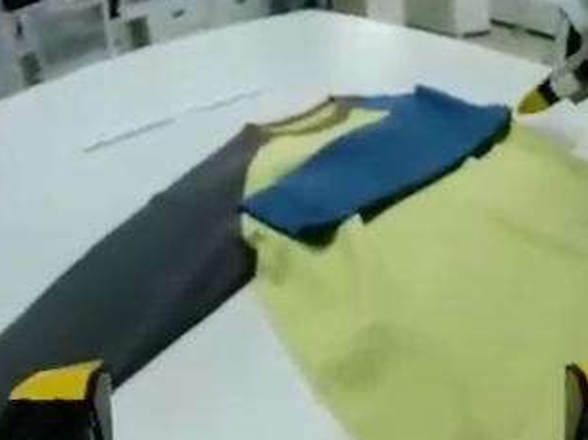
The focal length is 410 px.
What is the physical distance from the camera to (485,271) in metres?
0.250

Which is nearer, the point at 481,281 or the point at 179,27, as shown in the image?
the point at 481,281

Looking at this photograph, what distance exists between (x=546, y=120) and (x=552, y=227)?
229mm

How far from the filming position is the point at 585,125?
0.408 meters

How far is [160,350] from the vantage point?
23.1 cm

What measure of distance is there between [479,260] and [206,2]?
2488mm

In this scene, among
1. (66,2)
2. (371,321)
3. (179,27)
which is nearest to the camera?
(371,321)

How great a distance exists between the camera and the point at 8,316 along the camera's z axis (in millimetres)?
257

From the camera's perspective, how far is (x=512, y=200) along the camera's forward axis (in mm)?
307

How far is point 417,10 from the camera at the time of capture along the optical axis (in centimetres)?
381.7

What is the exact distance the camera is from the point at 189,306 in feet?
0.840

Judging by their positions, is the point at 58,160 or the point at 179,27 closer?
the point at 58,160

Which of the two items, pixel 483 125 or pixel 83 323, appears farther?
pixel 483 125

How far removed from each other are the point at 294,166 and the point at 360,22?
74.5cm

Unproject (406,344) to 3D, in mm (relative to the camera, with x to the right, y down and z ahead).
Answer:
(61, 70, 214)

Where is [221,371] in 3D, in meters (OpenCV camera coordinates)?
(-0.042, 0.085, 0.217)

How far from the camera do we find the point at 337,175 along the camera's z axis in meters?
0.347

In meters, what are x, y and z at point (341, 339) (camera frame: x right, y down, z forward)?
(0.025, 0.067, 0.221)

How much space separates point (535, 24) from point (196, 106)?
501.5 cm

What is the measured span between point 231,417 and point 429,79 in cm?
53.7

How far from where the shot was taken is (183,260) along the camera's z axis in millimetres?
291

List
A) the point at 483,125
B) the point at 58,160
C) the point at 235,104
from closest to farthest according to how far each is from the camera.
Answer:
1. the point at 483,125
2. the point at 58,160
3. the point at 235,104

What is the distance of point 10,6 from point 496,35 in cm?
537.5
